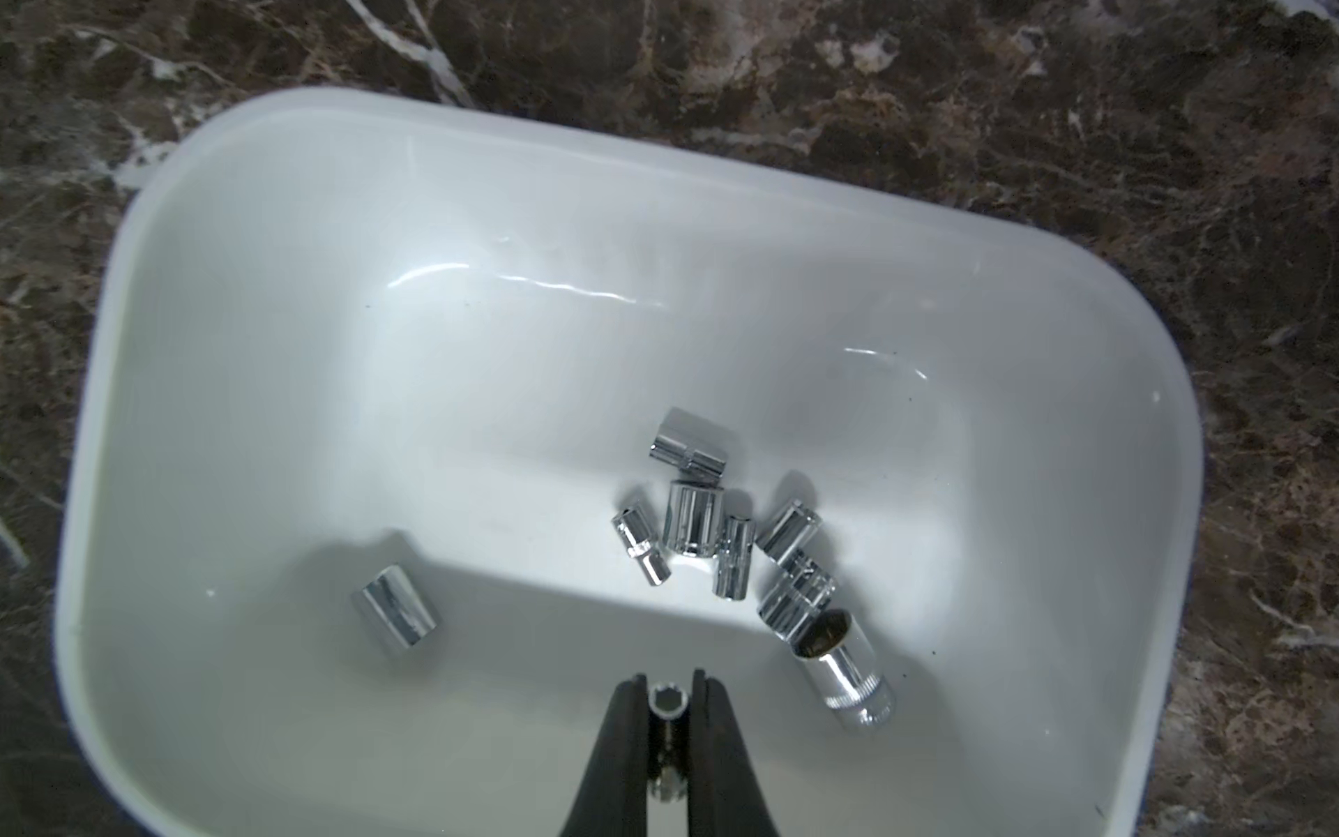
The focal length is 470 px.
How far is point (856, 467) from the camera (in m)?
0.163
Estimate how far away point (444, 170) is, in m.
0.121
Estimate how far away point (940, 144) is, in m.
0.167
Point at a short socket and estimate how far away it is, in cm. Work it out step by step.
Position in the image: (834, 652)
Endpoints: (816, 691), (874, 655)
Size in pixels = √((874 - 816)² + (691 - 655)²) = 68 px
Actual size ≈ 2.2 cm
Distance = focal length × actual size / size in pixels = 470 × 2.2 / 68 = 15.2 cm
